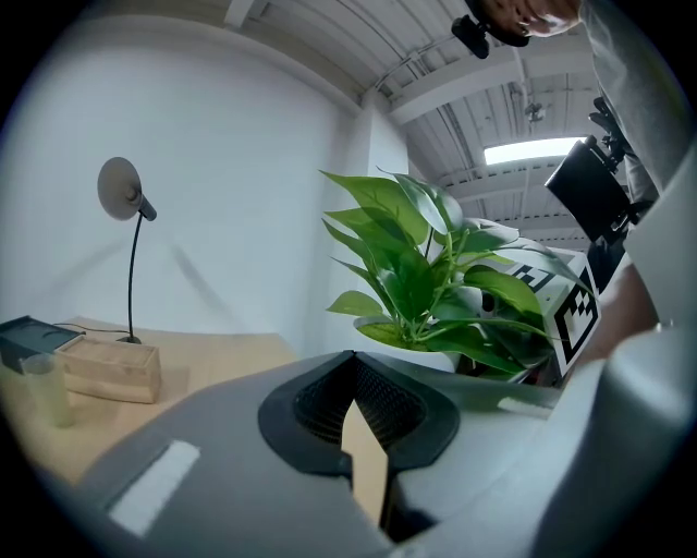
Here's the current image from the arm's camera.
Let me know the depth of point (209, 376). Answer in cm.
29.7

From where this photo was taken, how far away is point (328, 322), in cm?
93.9

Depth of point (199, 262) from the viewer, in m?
0.536

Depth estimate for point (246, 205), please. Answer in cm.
65.7

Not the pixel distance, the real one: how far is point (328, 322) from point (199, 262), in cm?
71.3

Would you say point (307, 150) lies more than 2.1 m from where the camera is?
no

